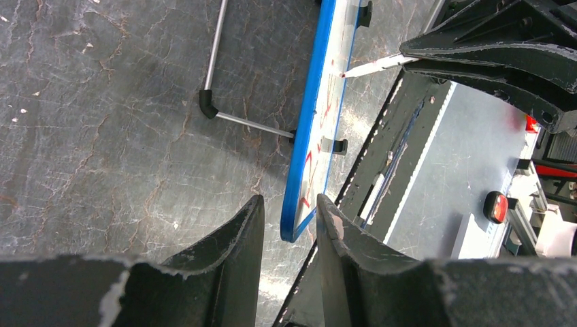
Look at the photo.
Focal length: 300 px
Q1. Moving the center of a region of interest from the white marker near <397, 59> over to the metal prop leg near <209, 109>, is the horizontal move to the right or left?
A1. left

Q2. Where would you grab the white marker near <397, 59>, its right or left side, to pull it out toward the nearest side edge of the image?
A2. right

